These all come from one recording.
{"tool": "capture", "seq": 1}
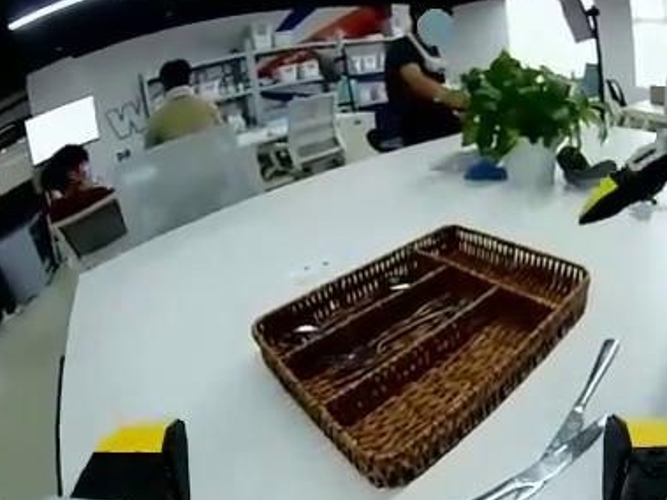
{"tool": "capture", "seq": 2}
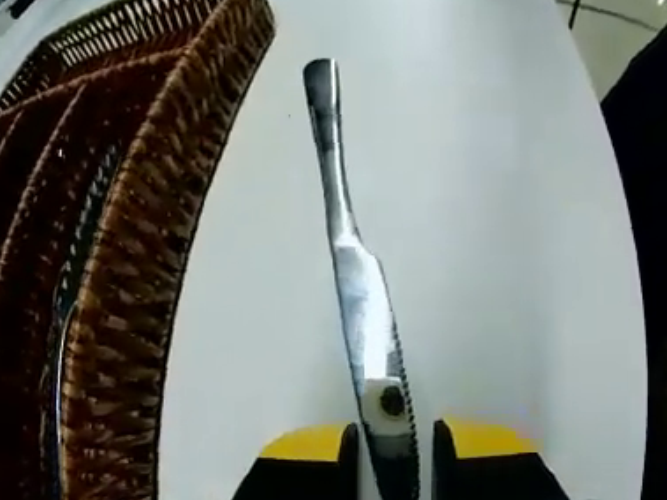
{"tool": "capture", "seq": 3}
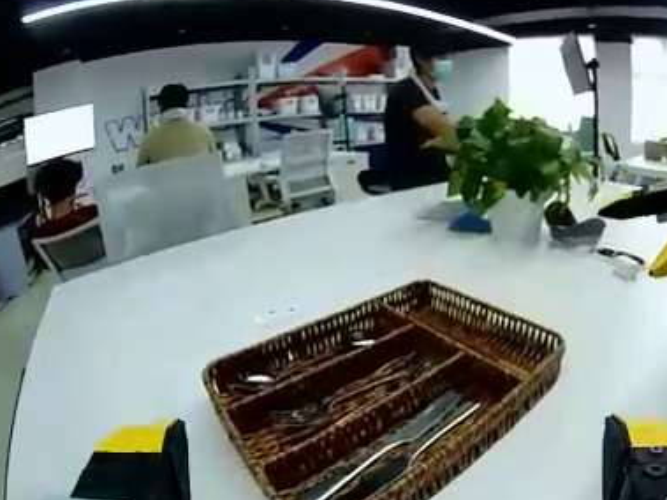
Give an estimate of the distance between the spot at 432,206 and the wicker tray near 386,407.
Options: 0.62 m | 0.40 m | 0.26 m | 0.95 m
0.95 m
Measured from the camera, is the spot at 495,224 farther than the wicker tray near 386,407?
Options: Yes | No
Yes
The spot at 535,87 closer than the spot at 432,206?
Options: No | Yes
No
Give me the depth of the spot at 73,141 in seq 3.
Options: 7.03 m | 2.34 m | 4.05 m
2.34 m
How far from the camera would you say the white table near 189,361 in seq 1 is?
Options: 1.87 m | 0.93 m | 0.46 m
0.46 m
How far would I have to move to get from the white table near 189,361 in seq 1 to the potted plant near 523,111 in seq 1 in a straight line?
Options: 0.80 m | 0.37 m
0.80 m
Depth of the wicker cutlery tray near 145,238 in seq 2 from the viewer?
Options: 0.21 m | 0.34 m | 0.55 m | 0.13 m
0.13 m
